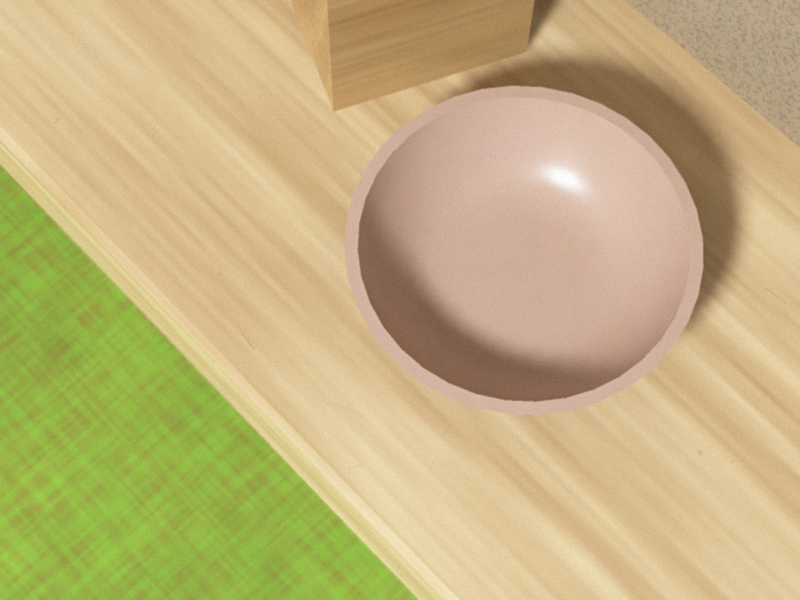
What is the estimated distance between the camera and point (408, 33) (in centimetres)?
40.2

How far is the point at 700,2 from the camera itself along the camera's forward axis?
1.349 ft

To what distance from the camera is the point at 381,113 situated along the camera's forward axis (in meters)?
0.425

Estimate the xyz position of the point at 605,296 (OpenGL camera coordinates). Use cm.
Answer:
(4.8, 0.1, -40.2)

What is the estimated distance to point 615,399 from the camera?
397 millimetres

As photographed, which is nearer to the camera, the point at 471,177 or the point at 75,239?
the point at 471,177

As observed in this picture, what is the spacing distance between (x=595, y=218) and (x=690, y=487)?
6.8 centimetres

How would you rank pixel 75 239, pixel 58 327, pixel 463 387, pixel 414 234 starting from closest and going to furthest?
pixel 463 387 → pixel 414 234 → pixel 75 239 → pixel 58 327

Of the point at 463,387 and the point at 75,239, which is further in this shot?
the point at 75,239

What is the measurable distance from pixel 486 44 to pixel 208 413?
69.0cm

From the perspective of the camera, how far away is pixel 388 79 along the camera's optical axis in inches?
16.51

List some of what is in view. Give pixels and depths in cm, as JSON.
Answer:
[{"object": "bowl", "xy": [523, 250], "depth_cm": 40.7}]

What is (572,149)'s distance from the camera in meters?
0.407

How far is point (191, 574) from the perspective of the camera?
3.424ft

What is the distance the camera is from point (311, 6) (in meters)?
0.403

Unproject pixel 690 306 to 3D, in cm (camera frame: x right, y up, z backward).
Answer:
(6.4, -0.1, -38.1)

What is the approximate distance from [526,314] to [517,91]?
0.171 ft

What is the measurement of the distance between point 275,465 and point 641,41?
26.50 inches
